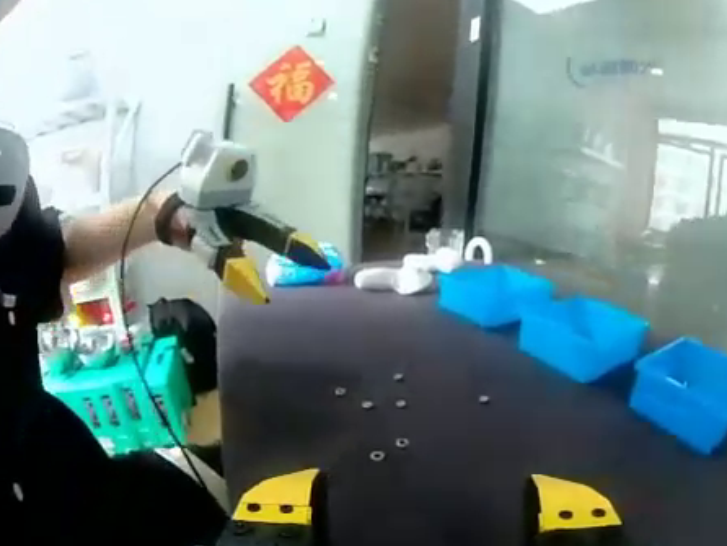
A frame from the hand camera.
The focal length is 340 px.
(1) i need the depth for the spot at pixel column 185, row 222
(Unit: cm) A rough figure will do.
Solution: 32 cm.
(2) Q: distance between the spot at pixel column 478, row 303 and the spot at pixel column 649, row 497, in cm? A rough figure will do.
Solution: 34 cm.
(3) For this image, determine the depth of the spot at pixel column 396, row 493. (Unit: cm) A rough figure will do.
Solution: 19 cm.
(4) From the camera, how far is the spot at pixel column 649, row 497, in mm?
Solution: 137 mm.
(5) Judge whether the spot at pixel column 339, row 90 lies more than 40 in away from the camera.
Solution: Yes.
